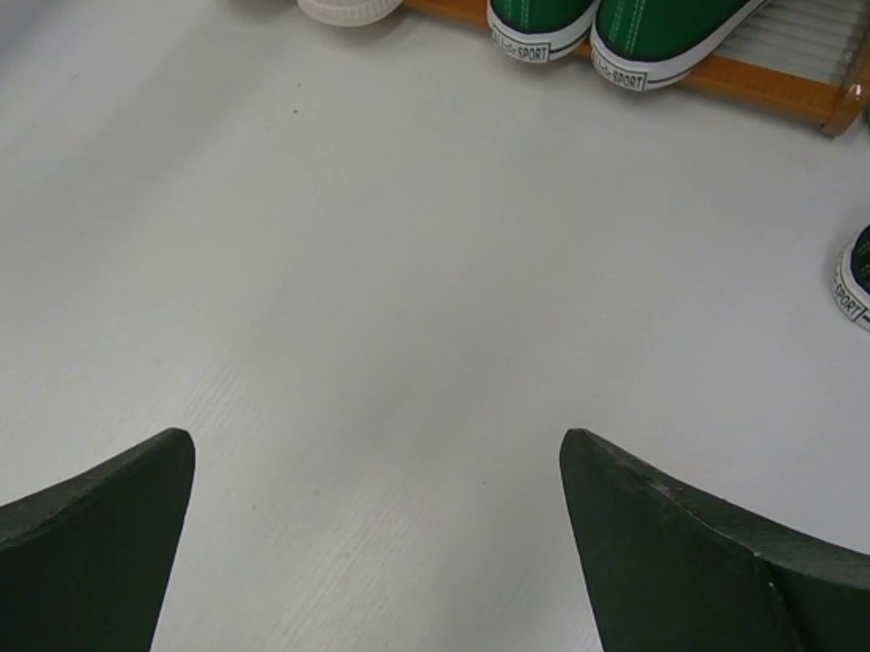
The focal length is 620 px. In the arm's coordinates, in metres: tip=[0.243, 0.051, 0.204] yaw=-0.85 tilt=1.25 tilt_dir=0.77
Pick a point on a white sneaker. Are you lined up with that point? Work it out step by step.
White sneaker: pixel (344, 8)
Going straight down, the gripper lands at: (438, 535)
Gap right in the picture ≈ -0.049 m
Gap up in the picture ≈ 0.333 m
Picture right, in the arm's axes = (cos(yaw), sin(yaw)) = (cos(-0.85), sin(-0.85)) = (0.660, -0.751)
Picture up, in the arm's axes = (-sin(yaw), cos(yaw)) = (0.751, 0.660)
Move = gap right × picture right + gap up × picture up = -0.049 × (0.660, -0.751) + 0.333 × (0.751, 0.660) = (0.218, 0.257) m
Target = tip + move = (0.243, 0.051) + (0.218, 0.257) = (0.461, 0.308) m
Distance to move = √(0.218² + 0.257²) = 0.337 m
Lined up (within 0.02 m)? 0.337 ≥ 0.02, so no
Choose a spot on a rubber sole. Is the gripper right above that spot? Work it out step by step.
Rubber sole: pixel (631, 74)
Going straight down, the gripper lands at: (438, 535)
Gap right in the picture ≈ 0.123 m
Gap up in the picture ≈ 0.252 m
Picture right, in the arm's axes = (cos(yaw), sin(yaw)) = (cos(-0.85), sin(-0.85)) = (0.660, -0.751)
Picture up, in the arm's axes = (-sin(yaw), cos(yaw)) = (0.751, 0.660)
Move = gap right × picture right + gap up × picture up = 0.123 × (0.660, -0.751) + 0.252 × (0.751, 0.660) = (0.270, 0.074) m
Target = tip + move = (0.243, 0.051) + (0.270, 0.074) = (0.513, 0.125) m
Distance to move = √(0.270² + 0.074²) = 0.280 m
Lined up (within 0.02 m)? 0.280 ≥ 0.02, so no
